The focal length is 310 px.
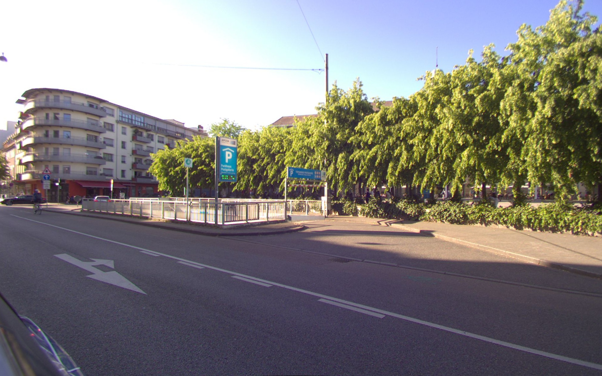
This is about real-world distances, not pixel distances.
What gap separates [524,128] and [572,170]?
1988 mm

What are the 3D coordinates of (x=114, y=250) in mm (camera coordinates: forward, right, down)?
(8433, -4912, 1672)

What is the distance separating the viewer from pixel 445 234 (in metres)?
11.0

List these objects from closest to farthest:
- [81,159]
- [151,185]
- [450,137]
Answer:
1. [450,137]
2. [81,159]
3. [151,185]

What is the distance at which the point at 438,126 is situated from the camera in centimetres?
1450

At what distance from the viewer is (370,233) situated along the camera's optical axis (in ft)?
40.1

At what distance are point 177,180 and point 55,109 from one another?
107 feet

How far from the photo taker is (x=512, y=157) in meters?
12.7

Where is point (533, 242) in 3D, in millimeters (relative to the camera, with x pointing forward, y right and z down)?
(9417, 7126, 1616)

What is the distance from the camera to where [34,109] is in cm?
5061

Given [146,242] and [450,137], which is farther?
[450,137]

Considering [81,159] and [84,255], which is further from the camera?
[81,159]

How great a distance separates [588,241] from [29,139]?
7464cm

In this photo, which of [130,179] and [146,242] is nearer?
[146,242]

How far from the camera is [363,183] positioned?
896 inches

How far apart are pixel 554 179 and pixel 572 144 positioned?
155 cm

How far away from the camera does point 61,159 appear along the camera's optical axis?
167ft

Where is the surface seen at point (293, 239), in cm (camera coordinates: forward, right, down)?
(1105, -12, 180)

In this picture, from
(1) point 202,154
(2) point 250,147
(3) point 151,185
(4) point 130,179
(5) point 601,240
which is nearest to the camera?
(5) point 601,240

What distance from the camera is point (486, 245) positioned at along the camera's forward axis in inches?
351

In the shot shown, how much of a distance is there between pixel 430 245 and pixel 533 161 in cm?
530

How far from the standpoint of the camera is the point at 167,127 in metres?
74.5

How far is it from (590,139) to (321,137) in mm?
12645
